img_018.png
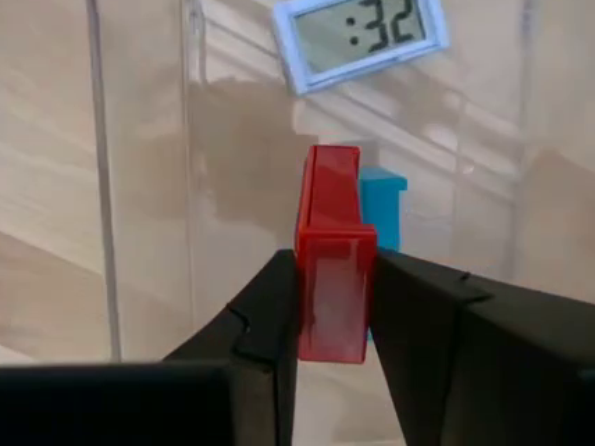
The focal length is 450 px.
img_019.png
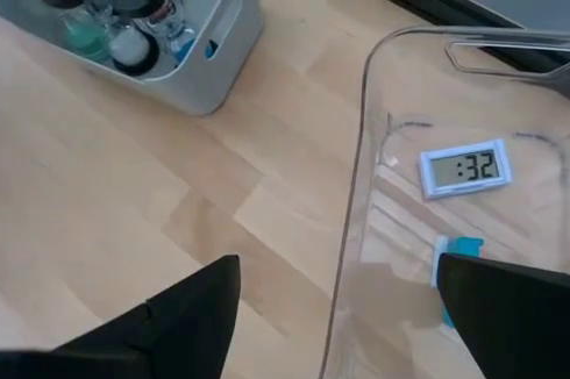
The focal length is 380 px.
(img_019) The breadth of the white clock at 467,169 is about 3.6 cm.
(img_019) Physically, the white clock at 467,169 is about 6.7 cm in length.
